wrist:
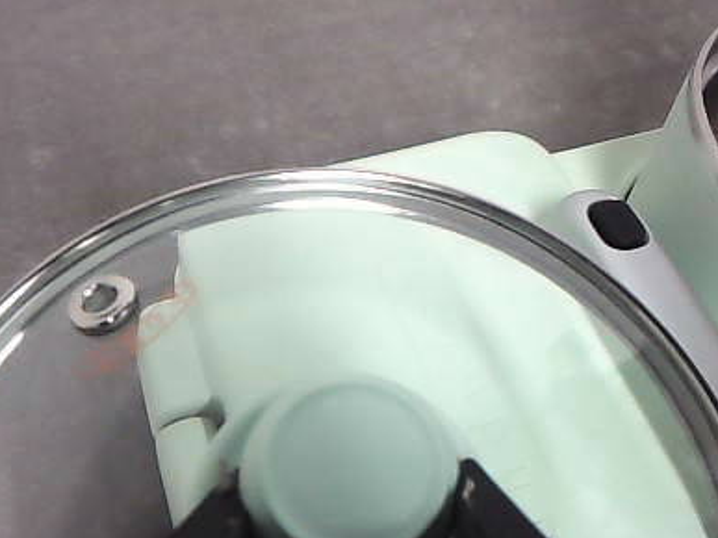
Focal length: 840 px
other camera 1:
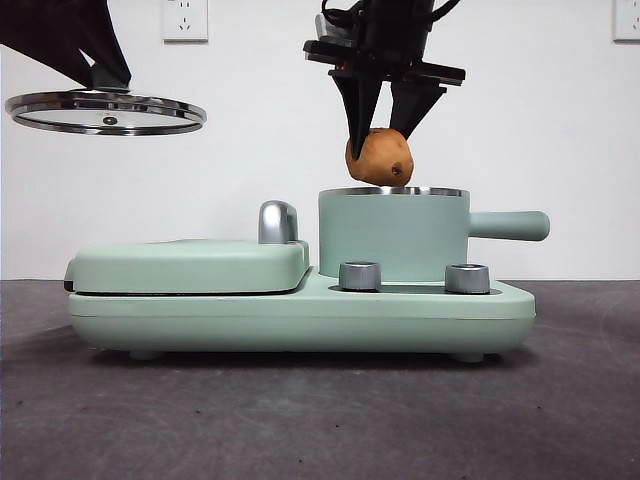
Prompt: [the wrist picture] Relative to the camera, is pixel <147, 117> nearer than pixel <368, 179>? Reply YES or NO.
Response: NO

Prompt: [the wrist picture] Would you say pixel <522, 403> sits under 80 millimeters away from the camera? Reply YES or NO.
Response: NO

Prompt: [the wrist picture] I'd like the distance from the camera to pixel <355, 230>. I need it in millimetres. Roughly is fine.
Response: Looks like 178 millimeters.

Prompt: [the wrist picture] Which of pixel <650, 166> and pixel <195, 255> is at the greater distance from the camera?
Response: Pixel <650, 166> is the farther one.

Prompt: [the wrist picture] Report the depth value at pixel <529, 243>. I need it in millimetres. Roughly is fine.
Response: 178 millimeters.

